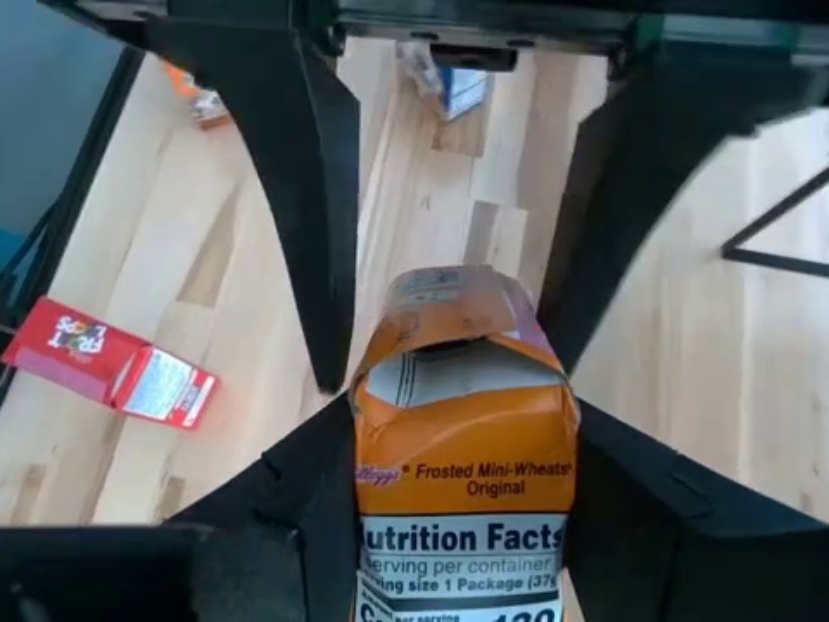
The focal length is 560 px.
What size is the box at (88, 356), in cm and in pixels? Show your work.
True span ~ 12.4 cm
Opposite edges: (22, 328), (203, 405)
Apparent span = sqrt((203 - 22)**2 + (405 - 328)**2) = 197 px
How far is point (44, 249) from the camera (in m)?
0.45
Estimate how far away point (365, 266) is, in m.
0.45
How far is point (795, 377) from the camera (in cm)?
41.9
